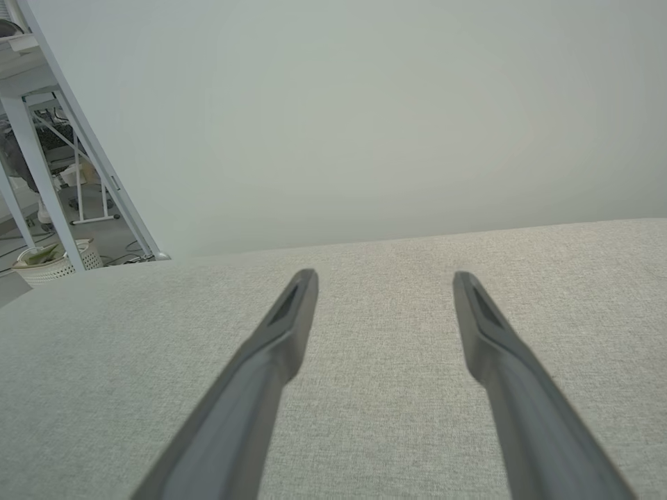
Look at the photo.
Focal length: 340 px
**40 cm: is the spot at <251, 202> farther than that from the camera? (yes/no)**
yes

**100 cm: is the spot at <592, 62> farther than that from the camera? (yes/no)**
no

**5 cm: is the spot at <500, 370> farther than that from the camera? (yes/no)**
yes

